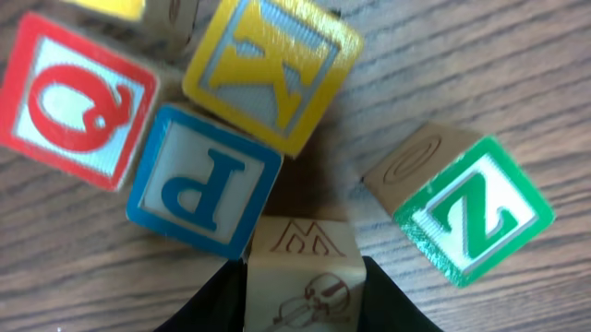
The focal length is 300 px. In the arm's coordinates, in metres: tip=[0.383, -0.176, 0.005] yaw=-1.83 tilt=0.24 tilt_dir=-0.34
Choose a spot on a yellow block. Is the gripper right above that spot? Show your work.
Yellow block: at (278, 52)
Spot straight below the gripper: (293, 272)
Offset right in the picture ≈ -0.003 m
Offset up in the picture ≈ 0.063 m
Picture right, in the arm's axes = (cos(yaw), sin(yaw)) = (cos(-1.83), sin(-1.83)) = (-0.256, -0.967)
Picture up, in the arm's axes = (-sin(yaw), cos(yaw)) = (0.967, -0.256)
Move = offset right × picture right + offset up × picture up = -0.003 × (-0.256, -0.967) + 0.063 × (0.967, -0.256) = (0.062, -0.013) m
New position = tip + move = (0.383, -0.176) + (0.062, -0.013) = (0.445, -0.189) m
Length of the move = √(0.062² + (-0.013)²) = 0.063 m
Lined up (within 0.02 m)? 0.063 ≥ 0.02, so no
